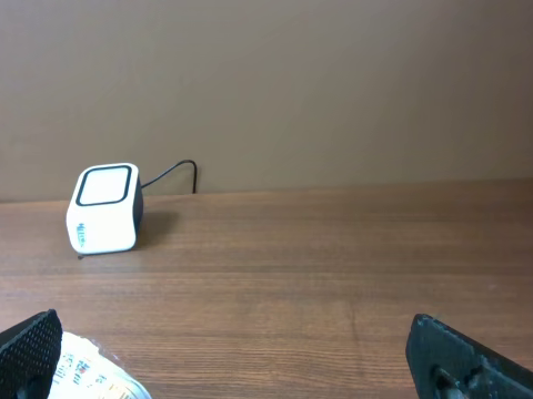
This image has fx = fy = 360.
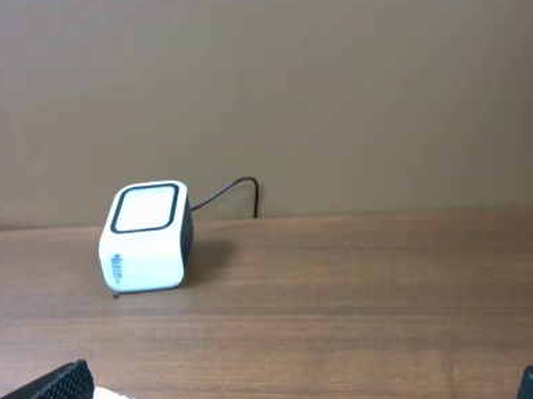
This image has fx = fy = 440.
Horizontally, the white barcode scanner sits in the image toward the left.
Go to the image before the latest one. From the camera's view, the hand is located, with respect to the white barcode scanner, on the right.
